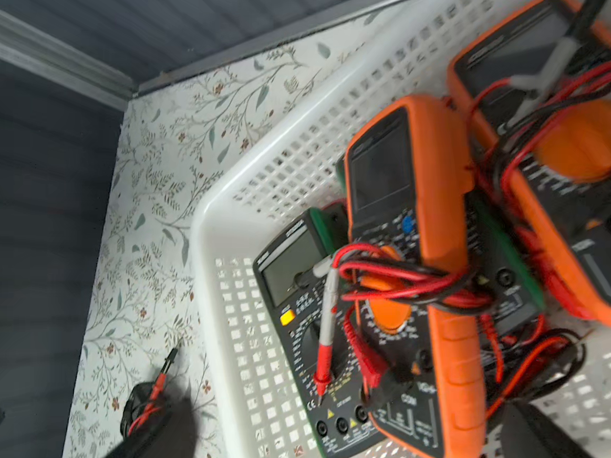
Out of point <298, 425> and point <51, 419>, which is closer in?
Point <298, 425>
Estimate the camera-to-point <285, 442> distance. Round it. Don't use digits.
Twenty-eight centimetres
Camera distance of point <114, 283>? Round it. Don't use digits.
Sixty-two centimetres
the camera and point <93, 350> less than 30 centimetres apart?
Nope
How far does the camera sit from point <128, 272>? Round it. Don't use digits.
Sixty-one centimetres
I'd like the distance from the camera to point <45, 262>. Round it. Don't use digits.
Sixty-six centimetres
